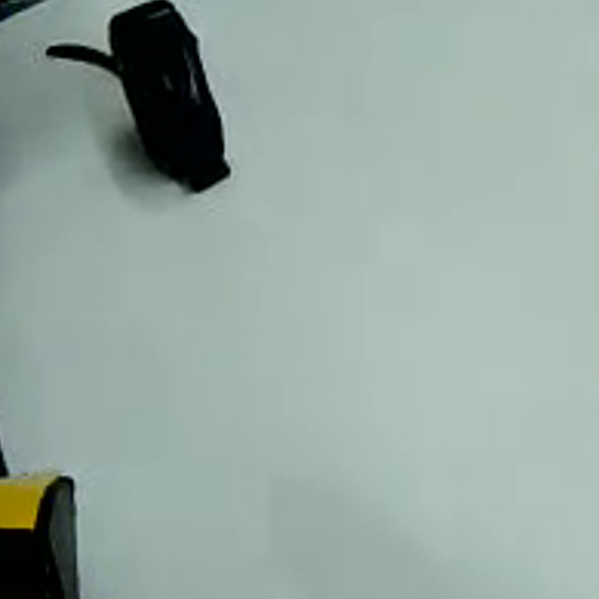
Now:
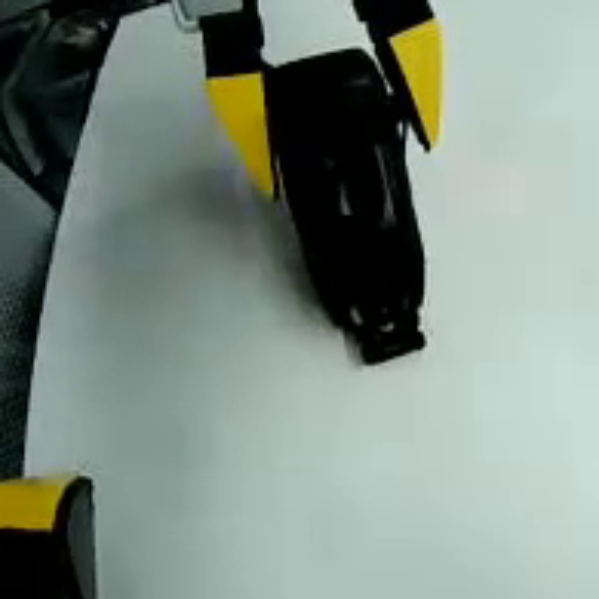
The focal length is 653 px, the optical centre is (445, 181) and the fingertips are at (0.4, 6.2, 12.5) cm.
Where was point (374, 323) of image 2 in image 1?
[198, 164]
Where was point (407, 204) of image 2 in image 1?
[203, 90]
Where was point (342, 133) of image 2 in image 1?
[157, 44]
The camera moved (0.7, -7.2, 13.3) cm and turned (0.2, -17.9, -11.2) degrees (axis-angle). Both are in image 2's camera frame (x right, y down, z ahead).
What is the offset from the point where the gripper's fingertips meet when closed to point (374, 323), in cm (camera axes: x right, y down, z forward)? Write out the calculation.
Same point in image 1: (198, 164)
Lens distortion: large, but it mostly cancels out here
With the camera's turn undone = (198, 164) rotated by (-0.2, 17.9, 11.2) degrees = (419, 142)
Parallax in y = 142 - 323 = -181 px
Pixels from centre = 142 - 181 = -39 px
Depth = (focal length · move down - pixels from centre · move ahead) / parallax = (653 · (-7.2) - (-39) · 13.3) / (-181) = (-4701.6 - (-518.7)) / (-181) = -4182.9 / (-181) = 23.1 cm
Right of the camera = (x - centre x) · depth / focal length = (374 - 445) · 23.1 / 653 = -2.5 cm
Down from the camera = (y - centre y) · depth / focal length = (323 - 181) · 23.1 / 653 = 5.0 cm
From the fingertips = (right, down, depth) - fingertips = (-2.5, 5.0, 23.1) - (0.4, 6.2, 12.5) = (-2.9, -1.2, 10.6) cm
Between the fingers? no
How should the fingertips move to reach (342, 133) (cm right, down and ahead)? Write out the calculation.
Same point in image 1: (157, 44)
Lens distortion: too large to triangulate
Depth ≈ 21.2 cm
Right of the camera = (x - centre x) · depth / focal length = (342 - 445) · 21.2 / 653 = -3.3 cm
Down from the camera = (y - centre y) · depth / focal length = (133 - 181) · 21.2 / 653 = -1.6 cm
From the fingertips = (right, down, depth) - fingertips = (-3.3, -1.6, 21.2) - (0.4, 6.2, 12.5) = (-3.7, -7.8, 8.7) cm
Between the fingers? no
